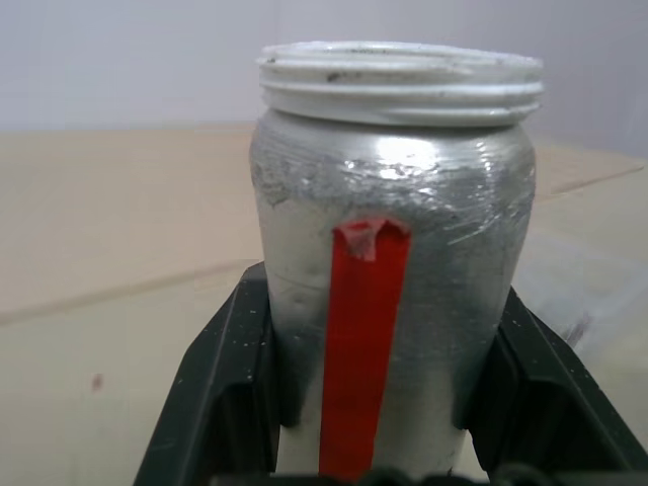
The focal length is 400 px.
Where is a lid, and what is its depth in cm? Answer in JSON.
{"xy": [362, 90], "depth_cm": 5.2}
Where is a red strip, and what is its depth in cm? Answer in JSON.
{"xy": [345, 429], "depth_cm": 6.4}
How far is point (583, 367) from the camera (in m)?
0.06
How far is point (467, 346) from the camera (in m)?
0.06
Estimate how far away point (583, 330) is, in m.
0.18
